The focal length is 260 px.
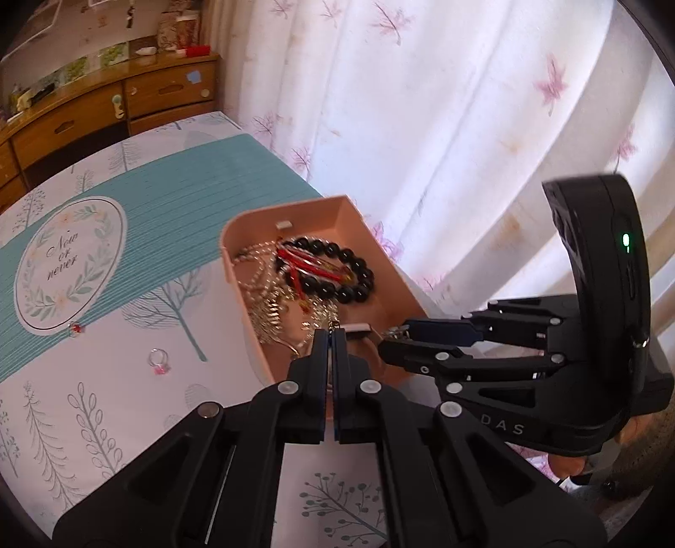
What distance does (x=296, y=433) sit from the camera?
64 mm

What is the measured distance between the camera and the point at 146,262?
0.214 metres

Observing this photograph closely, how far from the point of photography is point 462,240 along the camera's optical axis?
30.2 cm

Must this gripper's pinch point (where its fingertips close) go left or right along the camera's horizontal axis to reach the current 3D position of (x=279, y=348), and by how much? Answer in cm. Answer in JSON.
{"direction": "left", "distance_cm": 3.8}

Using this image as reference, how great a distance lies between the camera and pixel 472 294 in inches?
10.86

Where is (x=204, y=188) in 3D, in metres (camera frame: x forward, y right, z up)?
(0.293, -0.160, 0.098)

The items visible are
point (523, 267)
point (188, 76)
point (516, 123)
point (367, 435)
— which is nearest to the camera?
point (367, 435)

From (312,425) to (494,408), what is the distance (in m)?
0.067

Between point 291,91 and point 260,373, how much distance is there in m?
0.512

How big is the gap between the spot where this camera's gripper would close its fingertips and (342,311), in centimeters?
8.7

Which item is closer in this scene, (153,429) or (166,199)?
(153,429)

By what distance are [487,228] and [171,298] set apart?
13.57 inches

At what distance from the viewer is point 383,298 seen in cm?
24.1

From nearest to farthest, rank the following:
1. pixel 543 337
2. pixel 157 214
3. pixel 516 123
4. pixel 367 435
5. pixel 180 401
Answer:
1. pixel 367 435
2. pixel 543 337
3. pixel 180 401
4. pixel 516 123
5. pixel 157 214

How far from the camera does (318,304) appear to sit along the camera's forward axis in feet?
0.659

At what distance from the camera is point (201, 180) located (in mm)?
300

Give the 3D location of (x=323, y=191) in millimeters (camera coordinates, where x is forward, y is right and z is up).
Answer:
(475, -14, 139)

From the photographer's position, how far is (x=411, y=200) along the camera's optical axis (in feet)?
1.336

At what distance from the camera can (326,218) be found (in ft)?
0.891

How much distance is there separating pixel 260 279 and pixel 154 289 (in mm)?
104

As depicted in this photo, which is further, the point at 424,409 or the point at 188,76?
the point at 188,76

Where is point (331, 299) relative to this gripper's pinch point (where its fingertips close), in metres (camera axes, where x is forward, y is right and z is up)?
(0.074, 0.001, 0.008)

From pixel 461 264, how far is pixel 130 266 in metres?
0.366

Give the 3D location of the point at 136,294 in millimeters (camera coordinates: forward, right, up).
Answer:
(192, -182, -27)

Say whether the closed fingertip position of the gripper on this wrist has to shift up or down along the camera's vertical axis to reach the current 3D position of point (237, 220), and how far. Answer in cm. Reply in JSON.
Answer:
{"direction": "up", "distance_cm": 7.3}

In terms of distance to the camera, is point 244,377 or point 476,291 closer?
point 244,377
